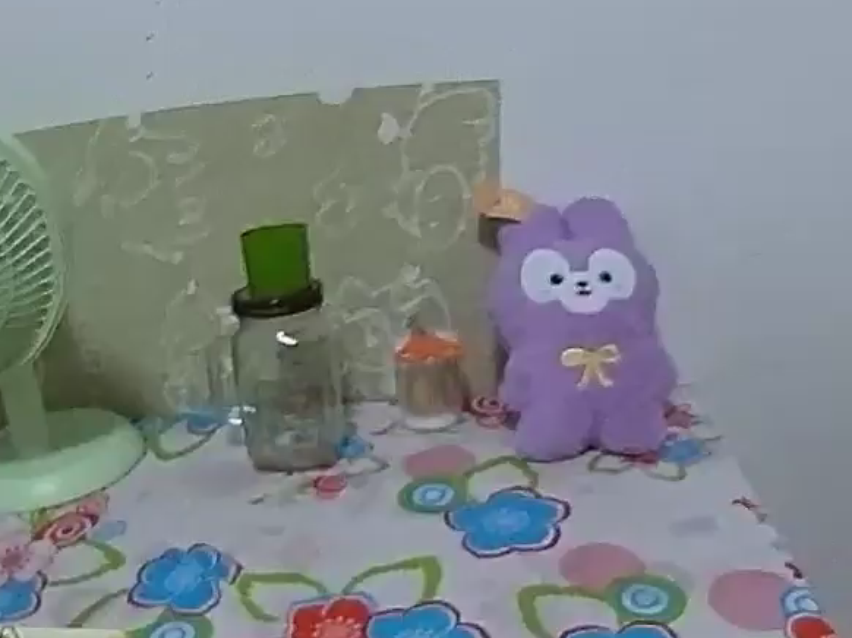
Prompt: Is the width of the purple plush larger than 6 cm? (yes/no)
Response: Yes

Prompt: Which direction must the purple plush be moved, horizontally, to be centred in the photograph?
Response: Left

